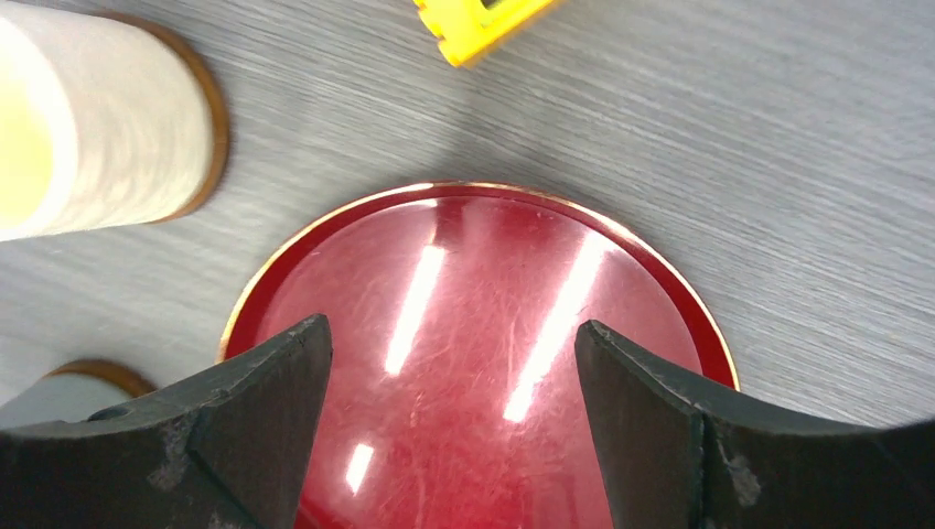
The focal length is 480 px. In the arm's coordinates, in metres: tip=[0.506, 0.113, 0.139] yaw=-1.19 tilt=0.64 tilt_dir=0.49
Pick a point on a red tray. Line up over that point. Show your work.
Red tray: at (455, 272)
Going straight down, the gripper lands at: (473, 251)
Offset right in the image ≈ -0.009 m
Offset up in the image ≈ -0.012 m
Image right, in the arm's axes = (cos(yaw), sin(yaw)) = (cos(-1.19), sin(-1.19)) = (0.372, -0.928)
Image up, in the arm's axes = (-sin(yaw), cos(yaw)) = (0.928, 0.372)
Move = offset right × image right + offset up × image up = -0.009 × (0.372, -0.928) + (-0.012) × (0.928, 0.372) = (-0.014, 0.004) m
Goal = tip + move = (0.506, 0.113) + (-0.014, 0.004) = (0.492, 0.117) m
Distance to move = √((-0.014)² + 0.004²) = 0.015 m
Lined up to begin with (within 0.02 m)? 0.015 < 0.02, so yes
